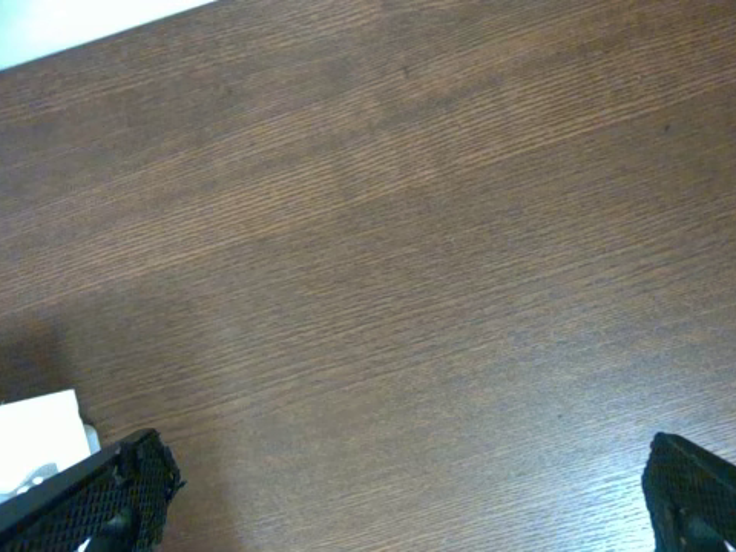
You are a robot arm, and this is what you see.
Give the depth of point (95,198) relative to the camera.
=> Around 0.329 m
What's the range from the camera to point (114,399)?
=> Around 0.325 m
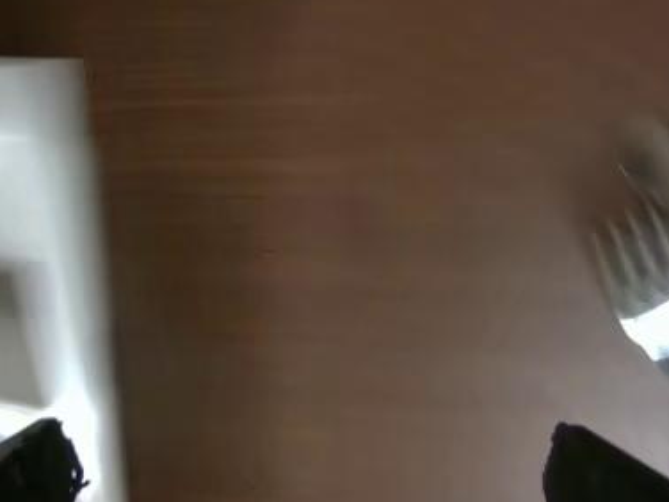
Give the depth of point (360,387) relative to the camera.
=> Around 0.224 m
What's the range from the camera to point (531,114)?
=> Around 0.181 m
